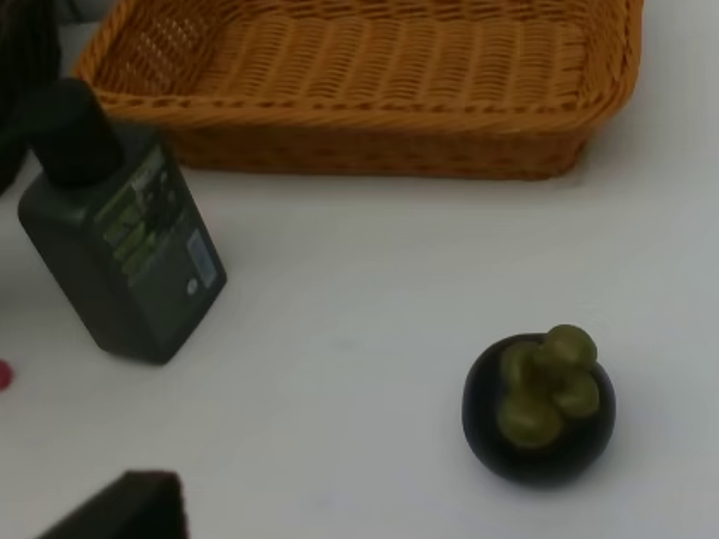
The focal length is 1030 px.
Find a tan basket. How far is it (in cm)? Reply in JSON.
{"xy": [385, 153], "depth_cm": 55.9}
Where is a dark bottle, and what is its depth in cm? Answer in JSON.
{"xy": [124, 242], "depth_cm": 44.5}
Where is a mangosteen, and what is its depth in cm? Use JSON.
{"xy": [539, 405], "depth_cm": 40.4}
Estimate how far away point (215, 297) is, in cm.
52.4
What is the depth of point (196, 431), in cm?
46.9
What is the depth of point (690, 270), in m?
0.512
